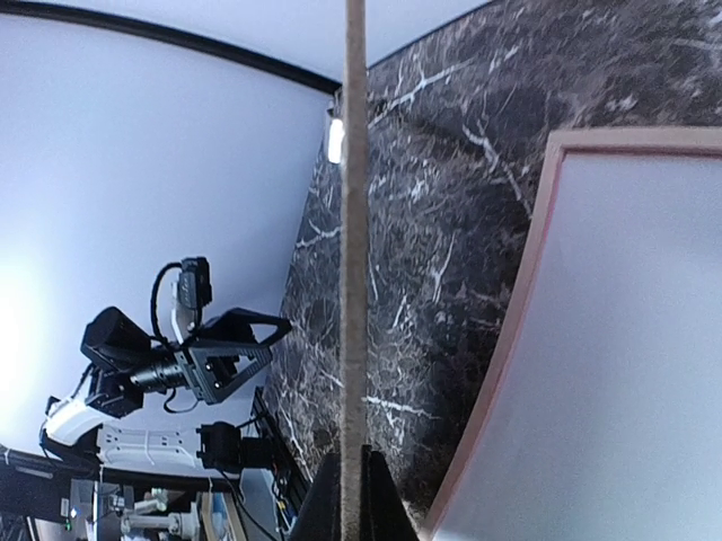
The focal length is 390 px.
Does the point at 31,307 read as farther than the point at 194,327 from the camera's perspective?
Yes

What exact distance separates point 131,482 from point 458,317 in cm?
87.1

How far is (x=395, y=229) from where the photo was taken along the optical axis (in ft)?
1.55

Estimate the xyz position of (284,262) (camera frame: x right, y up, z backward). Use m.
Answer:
(-0.146, 0.021, -0.847)

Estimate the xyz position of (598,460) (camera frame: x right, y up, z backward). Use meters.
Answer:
(0.161, -0.123, -0.195)

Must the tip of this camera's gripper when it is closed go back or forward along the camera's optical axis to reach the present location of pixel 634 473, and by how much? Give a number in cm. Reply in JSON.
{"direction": "forward", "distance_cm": 7.6}

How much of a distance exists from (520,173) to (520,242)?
2.52 inches

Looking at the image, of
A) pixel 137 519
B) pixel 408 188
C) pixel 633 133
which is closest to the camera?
pixel 633 133

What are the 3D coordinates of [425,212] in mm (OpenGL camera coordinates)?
(84, 66, -423)

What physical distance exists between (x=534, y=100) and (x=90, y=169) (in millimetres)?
781

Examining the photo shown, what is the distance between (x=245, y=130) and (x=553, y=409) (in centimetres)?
76.5

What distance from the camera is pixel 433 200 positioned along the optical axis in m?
0.41

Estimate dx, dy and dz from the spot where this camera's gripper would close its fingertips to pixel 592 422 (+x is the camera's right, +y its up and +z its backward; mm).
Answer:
(159, -48, -114)

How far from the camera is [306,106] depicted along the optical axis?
819mm

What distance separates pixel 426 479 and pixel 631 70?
39.7cm

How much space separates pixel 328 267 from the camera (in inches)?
24.87

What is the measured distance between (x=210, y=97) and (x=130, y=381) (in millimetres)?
600

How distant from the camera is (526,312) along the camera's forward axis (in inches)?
10.86

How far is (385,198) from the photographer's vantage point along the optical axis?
0.51m

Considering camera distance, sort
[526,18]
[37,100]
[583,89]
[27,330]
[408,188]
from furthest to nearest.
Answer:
1. [27,330]
2. [37,100]
3. [408,188]
4. [526,18]
5. [583,89]

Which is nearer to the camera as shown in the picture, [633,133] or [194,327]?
[633,133]

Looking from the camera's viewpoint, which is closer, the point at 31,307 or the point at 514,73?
the point at 514,73

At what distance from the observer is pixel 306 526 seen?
59 mm

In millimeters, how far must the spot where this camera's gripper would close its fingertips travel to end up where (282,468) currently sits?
613

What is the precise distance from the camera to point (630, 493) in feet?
0.55

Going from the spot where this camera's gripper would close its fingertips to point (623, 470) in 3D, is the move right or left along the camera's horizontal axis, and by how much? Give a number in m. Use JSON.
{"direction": "right", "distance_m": 0.170}

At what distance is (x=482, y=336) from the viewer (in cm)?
31.7
